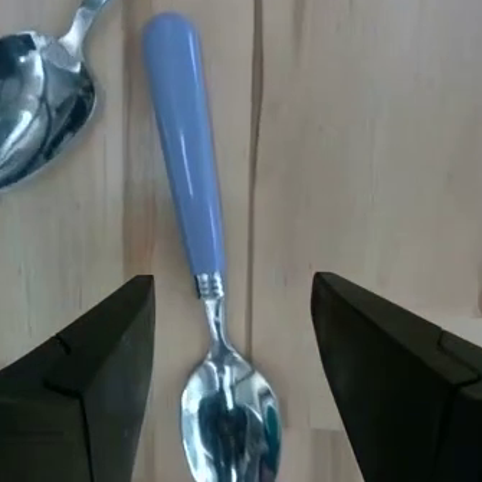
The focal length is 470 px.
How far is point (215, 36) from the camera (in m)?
0.16
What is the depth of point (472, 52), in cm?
15.1
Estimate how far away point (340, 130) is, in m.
0.16
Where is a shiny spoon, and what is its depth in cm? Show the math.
Pixel: (17, 110)
Edges: (1, 39), (92, 114)
Size in the image = √((92 − 1)² + (114 − 39)²) = 118 px
True size ≈ 3.6 cm
Depth = focal length × true size / size in the image = 470 × 3.6 / 118 = 14.3 cm
